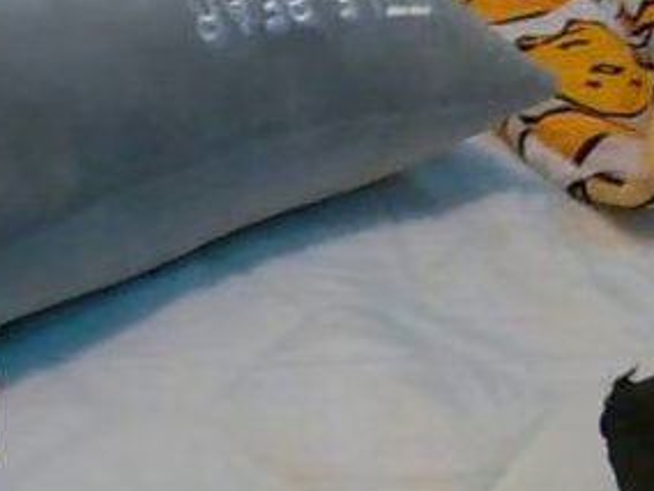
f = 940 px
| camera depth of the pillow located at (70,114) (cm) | 35 |
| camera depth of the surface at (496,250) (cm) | 47 |
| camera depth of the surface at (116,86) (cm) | 36 |
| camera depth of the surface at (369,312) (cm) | 42 |
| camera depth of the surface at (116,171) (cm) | 37 |
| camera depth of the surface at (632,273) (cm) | 45 |
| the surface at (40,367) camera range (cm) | 38 |
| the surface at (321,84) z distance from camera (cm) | 42 |
